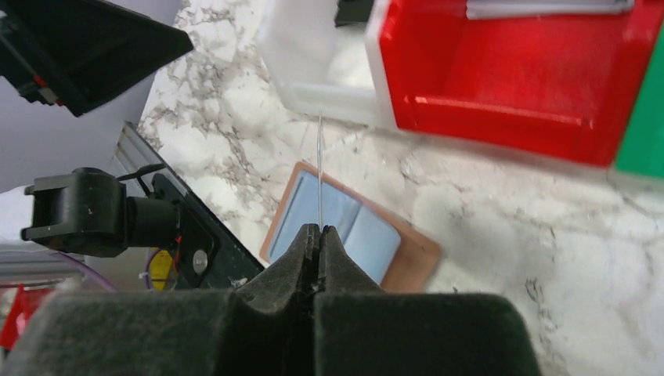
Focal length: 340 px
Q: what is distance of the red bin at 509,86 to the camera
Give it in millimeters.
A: I'd say 218mm.
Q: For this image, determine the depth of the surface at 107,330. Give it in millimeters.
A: Roughly 31mm from the viewpoint.
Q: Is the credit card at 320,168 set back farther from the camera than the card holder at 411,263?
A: yes
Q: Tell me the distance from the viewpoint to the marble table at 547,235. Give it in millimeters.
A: About 197mm from the camera.
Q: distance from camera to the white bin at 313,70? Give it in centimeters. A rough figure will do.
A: The camera is 31cm from the white bin at 313,70.
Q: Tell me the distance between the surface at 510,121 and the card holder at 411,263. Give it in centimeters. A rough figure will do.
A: The distance is about 11cm.
